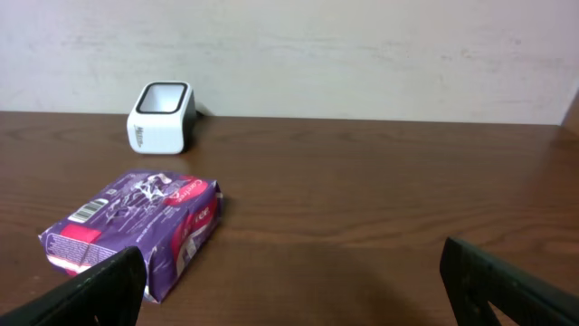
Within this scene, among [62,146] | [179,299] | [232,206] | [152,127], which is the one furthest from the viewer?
[62,146]

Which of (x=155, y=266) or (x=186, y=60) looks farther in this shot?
(x=186, y=60)

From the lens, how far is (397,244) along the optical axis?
0.32m

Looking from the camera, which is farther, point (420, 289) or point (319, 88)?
point (319, 88)

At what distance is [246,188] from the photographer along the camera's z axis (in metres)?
0.40

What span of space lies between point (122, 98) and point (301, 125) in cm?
36.9

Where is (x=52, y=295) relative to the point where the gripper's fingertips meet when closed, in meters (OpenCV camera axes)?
(-0.052, -0.005, -0.030)

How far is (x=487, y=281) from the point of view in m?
0.07

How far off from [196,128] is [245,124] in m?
0.09

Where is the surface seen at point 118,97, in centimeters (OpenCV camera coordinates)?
(-34.4, -13.1, 59.4)

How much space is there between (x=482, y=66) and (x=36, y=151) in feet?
2.62

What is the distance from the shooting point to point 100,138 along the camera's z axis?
523 millimetres

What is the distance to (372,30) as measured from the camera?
1.696 ft

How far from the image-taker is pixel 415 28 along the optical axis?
51.3 cm

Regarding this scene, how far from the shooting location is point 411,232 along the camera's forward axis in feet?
1.09

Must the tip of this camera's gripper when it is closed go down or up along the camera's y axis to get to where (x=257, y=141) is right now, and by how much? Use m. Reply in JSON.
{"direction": "up", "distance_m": 0.070}

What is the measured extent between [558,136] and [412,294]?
1.697 ft

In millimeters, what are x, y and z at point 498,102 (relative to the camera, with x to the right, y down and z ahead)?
(418, -117, 576)

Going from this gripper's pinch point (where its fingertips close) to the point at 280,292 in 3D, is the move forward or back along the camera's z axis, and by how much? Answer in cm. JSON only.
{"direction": "forward", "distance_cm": 17.4}

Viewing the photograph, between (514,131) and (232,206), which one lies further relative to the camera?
(514,131)

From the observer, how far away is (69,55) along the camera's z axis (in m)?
0.55

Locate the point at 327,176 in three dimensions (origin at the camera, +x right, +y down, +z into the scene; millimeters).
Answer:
(60, 21, 429)

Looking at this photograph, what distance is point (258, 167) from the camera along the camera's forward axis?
1.468 feet

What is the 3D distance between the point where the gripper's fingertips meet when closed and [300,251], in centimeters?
22.3

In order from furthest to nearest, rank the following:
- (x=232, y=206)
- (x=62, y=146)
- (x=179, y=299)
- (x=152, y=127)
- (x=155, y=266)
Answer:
(x=62, y=146), (x=152, y=127), (x=232, y=206), (x=179, y=299), (x=155, y=266)

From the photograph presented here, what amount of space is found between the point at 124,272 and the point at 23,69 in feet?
2.33

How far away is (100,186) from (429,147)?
1.699ft
